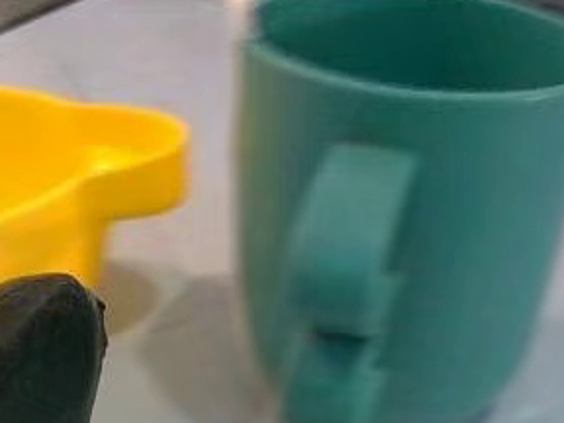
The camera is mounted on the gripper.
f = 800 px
* **estimated depth of the mug at 416,204 (m):** 0.143
* **less depth (the point at 277,20 vs the point at 83,22):** point at 277,20
* **the point at 380,173 or the point at 46,4 farther away:** point at 46,4
* **farther from viewpoint the point at 463,177 vs the point at 243,93:** point at 243,93
* **sensor-to-point at 277,108 distance (m):** 0.152
